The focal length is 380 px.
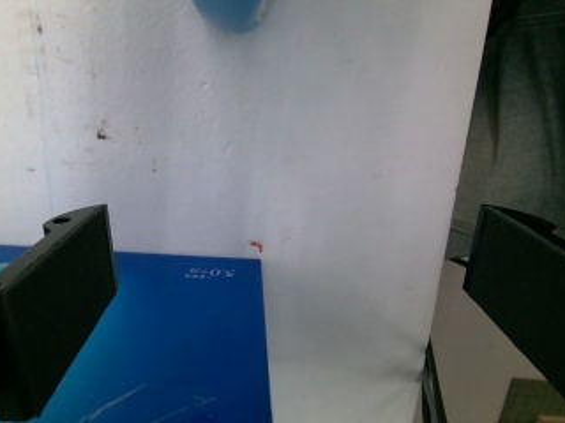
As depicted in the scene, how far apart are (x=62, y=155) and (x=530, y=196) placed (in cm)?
41.7

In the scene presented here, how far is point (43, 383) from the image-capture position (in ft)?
0.219

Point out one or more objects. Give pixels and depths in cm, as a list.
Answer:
- box [173,335]: 19.0 cm

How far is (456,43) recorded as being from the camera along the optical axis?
26.3 cm

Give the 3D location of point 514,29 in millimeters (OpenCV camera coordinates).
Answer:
(234, -185, 403)

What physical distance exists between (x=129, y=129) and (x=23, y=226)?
10.9 cm

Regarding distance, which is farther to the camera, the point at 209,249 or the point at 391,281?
the point at 391,281

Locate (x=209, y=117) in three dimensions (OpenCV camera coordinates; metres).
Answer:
(-0.051, -0.065, 0.260)

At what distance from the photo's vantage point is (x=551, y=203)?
15.36 inches

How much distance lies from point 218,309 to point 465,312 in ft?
3.313

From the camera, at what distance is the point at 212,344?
186 mm

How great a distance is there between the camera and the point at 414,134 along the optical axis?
277 mm

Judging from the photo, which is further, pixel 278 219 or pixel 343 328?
pixel 343 328

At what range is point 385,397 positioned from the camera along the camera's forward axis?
33.4 centimetres

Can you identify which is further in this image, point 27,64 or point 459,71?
point 459,71

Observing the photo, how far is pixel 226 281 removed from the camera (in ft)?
0.818

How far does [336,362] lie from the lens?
0.320 meters

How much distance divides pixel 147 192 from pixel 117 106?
62mm
